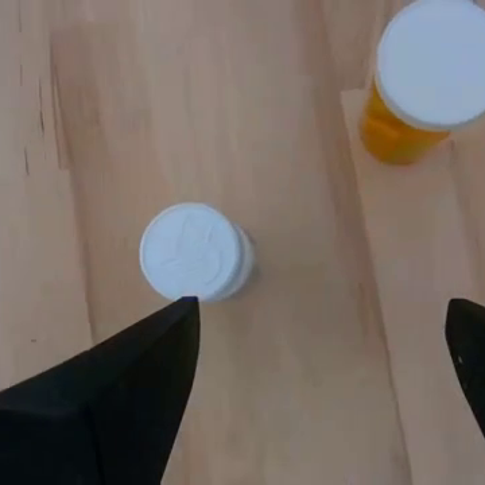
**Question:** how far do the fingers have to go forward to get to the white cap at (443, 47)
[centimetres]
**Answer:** 6.2

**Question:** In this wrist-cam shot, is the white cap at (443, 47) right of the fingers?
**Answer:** yes

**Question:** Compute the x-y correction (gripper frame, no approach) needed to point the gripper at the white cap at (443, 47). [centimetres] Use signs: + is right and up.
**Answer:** (4.0, 6.8)

